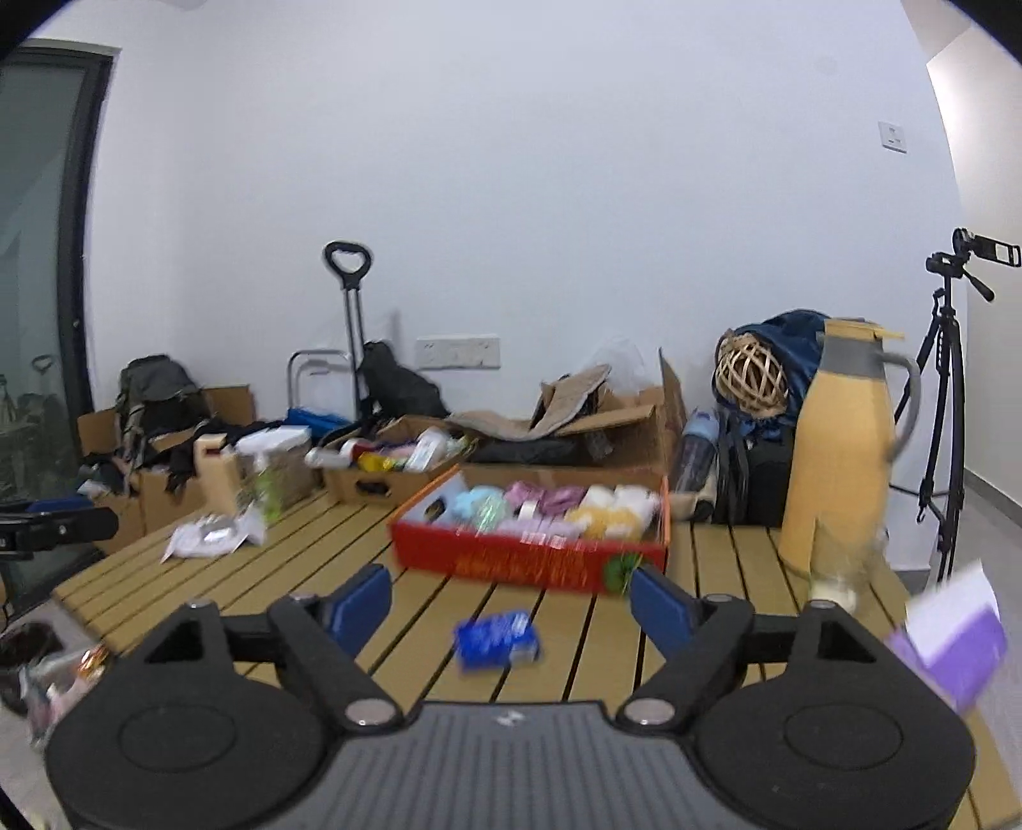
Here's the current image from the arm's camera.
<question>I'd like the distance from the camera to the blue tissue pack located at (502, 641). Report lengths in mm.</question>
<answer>Around 415 mm</answer>
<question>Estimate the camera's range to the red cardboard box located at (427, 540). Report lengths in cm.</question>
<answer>Around 55.7 cm</answer>
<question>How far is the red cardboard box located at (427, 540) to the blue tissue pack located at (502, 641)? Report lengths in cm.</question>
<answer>Around 18.3 cm</answer>
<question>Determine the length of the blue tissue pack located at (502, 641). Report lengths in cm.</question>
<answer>Around 7.6 cm</answer>
